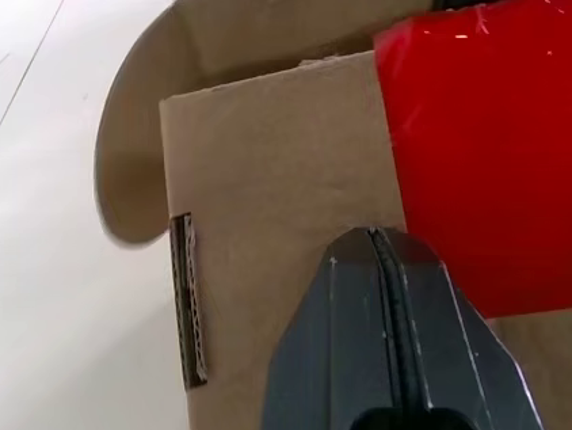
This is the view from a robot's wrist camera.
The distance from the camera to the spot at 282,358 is 0.066 meters.
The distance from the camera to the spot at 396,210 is 0.101 meters.
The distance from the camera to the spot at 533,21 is 0.107 meters.
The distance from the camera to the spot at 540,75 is 0.103 meters.
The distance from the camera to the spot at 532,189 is 0.099 meters.
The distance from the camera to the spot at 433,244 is 0.098 meters.
